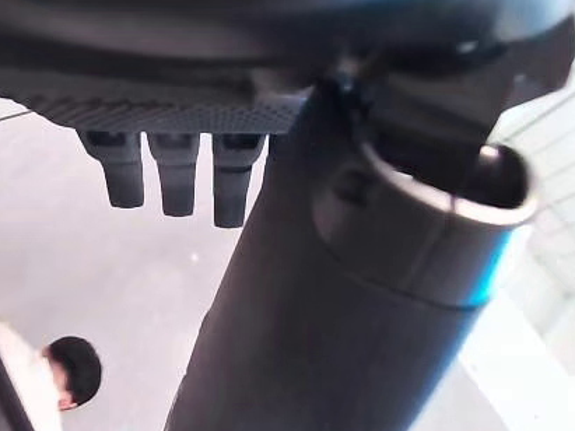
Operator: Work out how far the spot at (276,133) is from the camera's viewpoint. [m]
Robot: It's about 0.085 metres away.
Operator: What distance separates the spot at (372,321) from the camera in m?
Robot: About 0.070 metres from the camera.
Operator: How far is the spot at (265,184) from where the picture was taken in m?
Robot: Around 0.077 metres.
